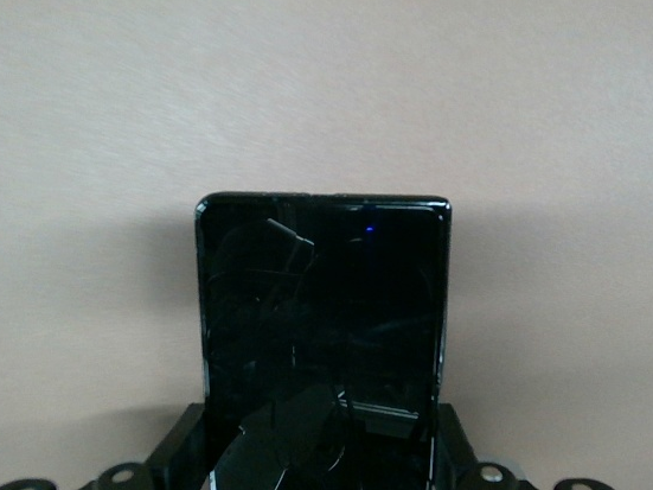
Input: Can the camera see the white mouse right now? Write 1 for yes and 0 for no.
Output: 0
Input: need distance the spot at pixel (546, 68) to the spot at pixel (500, 151)
(Unit: meters)
Output: 0.034 metres
Input: Where in the image can you see a slim black slab phone? It may not be in the frame, in which case answer "none".
Output: (320, 316)
